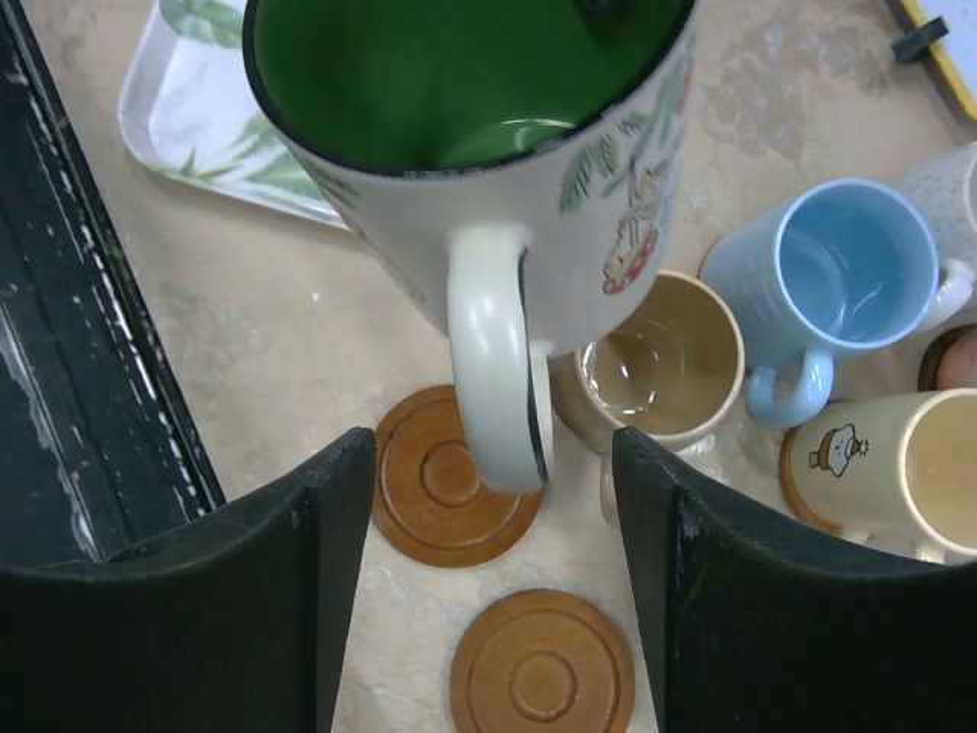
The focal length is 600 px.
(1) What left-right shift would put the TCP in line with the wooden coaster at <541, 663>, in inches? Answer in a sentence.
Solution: Taken left-right from the claw, the wooden coaster at <541, 663> is located 1.0 inches right.
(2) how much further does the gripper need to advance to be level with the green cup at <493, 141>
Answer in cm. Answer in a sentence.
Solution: In the pointing direction, the distance still to close between the jaws and the green cup at <493, 141> is 12.7 centimeters.
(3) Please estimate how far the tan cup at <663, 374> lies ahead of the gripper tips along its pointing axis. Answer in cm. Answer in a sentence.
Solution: Along the tool axis, the tan cup at <663, 374> sits beyond the tool tip by 14.4 centimeters.
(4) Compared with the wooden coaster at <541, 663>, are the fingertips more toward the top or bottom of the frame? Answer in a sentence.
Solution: The fingertips are nearer the top of the frame than the wooden coaster at <541, 663>.
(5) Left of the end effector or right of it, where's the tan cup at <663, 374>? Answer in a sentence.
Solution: With the gripper as reference, the tan cup at <663, 374> sits to the right.
